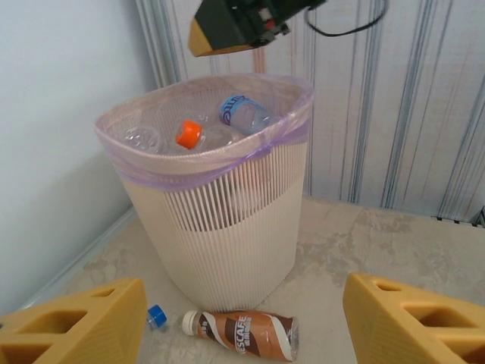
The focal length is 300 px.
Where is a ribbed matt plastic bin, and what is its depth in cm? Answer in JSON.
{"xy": [228, 236], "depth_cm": 35.5}
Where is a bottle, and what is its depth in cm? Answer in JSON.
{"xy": [242, 334], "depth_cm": 38.1}
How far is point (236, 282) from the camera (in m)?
0.41
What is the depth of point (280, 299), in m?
0.47
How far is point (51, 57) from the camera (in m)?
0.55
